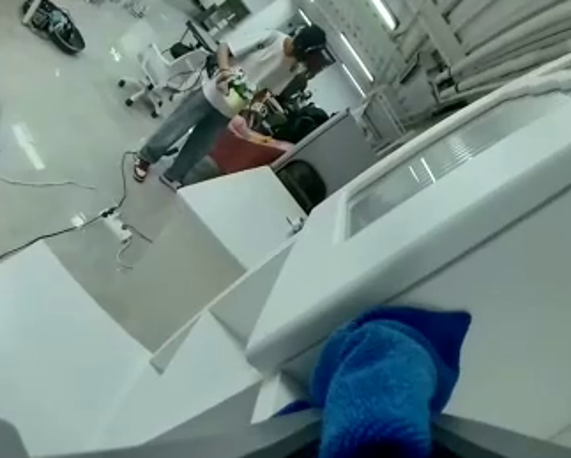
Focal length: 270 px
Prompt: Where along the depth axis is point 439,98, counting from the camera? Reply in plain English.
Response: Approximately 261.2 cm.

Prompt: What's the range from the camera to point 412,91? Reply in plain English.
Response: It's roughly 337.2 cm from the lens.

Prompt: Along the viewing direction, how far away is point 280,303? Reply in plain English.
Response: Roughly 15.3 cm from the viewpoint.

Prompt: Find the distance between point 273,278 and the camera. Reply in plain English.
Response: Somewhere near 42.6 cm.

